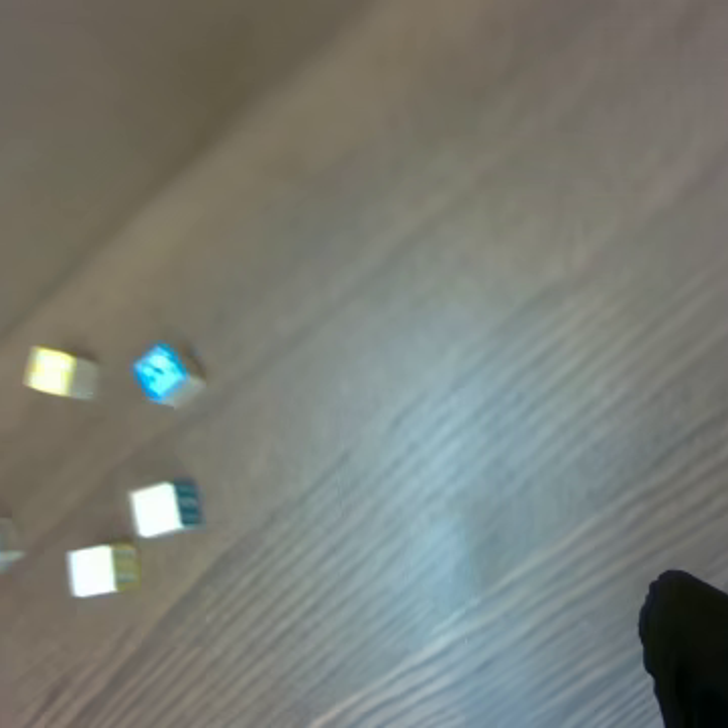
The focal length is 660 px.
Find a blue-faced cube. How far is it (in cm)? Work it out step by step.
Pixel: (166, 373)
Opposite edges: (147, 352), (186, 398)
Apparent size = √((186 - 147)² + (398 - 352)²) = 60 px
Real size ≈ 4.3 cm
Depth = focal length × real size / apparent size = 660 × 4.3 / 60 = 47.3 cm
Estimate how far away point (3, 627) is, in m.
0.488
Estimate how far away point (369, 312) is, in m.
0.451
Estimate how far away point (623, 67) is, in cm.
43.0
